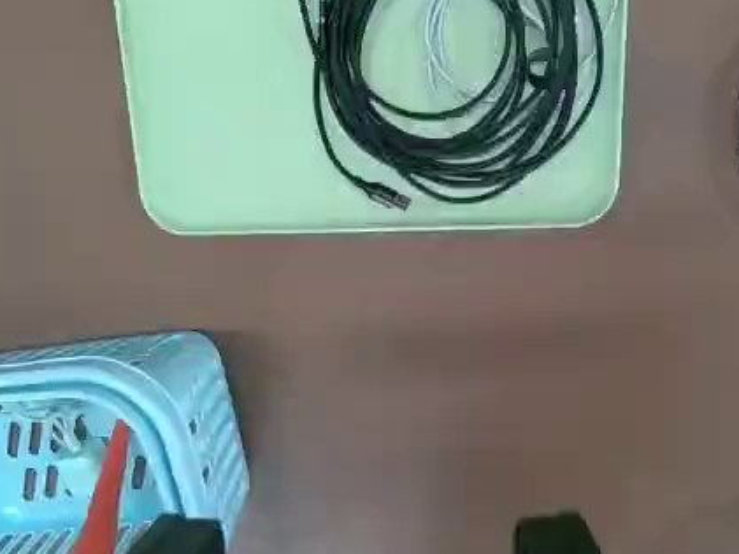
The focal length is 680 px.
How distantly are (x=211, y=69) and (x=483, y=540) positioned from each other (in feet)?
1.54

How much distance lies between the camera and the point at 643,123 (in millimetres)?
510

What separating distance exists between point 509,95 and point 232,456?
1.200 ft

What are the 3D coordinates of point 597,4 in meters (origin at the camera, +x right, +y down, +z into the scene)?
(0.166, -0.198, 0.492)

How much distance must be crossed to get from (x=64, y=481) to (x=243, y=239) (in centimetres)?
27.7

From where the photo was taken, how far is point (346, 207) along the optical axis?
21.74 inches

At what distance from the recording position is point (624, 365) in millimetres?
554

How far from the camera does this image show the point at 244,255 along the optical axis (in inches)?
22.61

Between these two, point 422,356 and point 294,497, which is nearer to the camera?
point 422,356

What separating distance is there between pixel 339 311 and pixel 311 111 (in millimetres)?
163

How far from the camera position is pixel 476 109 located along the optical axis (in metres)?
0.52

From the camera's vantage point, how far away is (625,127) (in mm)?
511

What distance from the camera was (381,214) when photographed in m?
0.55

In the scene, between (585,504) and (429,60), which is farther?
(585,504)

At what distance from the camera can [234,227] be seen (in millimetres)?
568

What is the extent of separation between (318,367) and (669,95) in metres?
0.36

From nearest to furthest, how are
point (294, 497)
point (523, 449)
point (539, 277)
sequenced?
point (539, 277) → point (523, 449) → point (294, 497)

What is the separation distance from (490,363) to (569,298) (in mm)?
86

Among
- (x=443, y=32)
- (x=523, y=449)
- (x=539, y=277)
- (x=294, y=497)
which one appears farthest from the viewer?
(x=294, y=497)

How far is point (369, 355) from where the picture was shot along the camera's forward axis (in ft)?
1.91

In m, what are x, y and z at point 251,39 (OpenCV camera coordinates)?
(-0.089, -0.180, 0.533)

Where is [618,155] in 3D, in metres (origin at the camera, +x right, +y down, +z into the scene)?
(0.191, -0.093, 0.513)

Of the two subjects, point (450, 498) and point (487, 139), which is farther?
point (450, 498)
